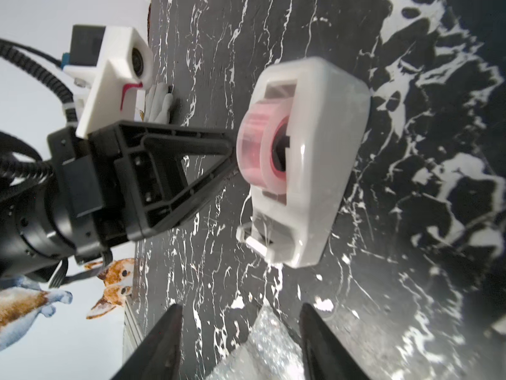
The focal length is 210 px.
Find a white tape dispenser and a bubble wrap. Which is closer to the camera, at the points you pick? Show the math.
White tape dispenser: at (305, 119), depth ≈ 10.8 cm
Bubble wrap: at (269, 357), depth ≈ 18.2 cm
Compare the depths: 10.8 < 18.2
Answer: white tape dispenser
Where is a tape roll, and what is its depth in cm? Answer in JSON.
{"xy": [267, 115], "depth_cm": 11.4}
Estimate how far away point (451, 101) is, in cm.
10.2
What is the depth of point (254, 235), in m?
0.14
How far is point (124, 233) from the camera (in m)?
0.12
